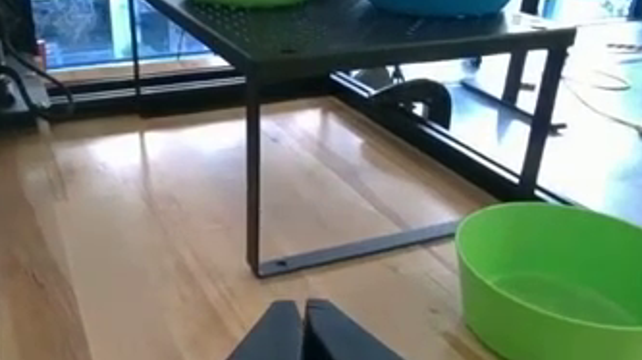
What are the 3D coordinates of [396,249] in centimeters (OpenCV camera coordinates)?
(4.9, 4.7, 42.7)

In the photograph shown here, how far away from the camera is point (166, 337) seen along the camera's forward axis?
325 millimetres

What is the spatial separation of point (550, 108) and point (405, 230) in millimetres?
126

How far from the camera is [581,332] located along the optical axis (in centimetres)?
29.3

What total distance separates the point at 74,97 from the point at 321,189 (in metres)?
0.289

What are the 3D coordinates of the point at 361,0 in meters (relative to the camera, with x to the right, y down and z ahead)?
(0.028, -0.133, 0.482)

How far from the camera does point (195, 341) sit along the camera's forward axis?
1.063 feet

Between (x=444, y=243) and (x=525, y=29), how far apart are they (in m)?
0.145

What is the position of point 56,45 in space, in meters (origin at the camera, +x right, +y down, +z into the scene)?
(-1.339, -0.686, 3.070)

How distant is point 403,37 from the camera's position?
1.251 feet

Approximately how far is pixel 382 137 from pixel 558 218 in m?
0.246

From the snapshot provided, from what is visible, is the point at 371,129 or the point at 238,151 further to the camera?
the point at 371,129

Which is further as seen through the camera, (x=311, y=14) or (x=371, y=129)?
(x=371, y=129)

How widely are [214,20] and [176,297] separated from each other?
17.9 centimetres

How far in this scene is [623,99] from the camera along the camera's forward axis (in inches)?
148.32

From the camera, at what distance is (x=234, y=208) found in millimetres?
464

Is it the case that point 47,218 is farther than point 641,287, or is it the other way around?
point 47,218

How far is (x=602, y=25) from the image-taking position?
5214 millimetres

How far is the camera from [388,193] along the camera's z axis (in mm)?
505

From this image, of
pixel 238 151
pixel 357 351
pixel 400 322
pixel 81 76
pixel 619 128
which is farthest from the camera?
pixel 619 128

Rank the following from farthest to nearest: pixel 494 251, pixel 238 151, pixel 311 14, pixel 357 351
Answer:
pixel 238 151
pixel 311 14
pixel 494 251
pixel 357 351

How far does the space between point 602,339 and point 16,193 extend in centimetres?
40.6

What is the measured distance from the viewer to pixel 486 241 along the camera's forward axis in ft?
1.254
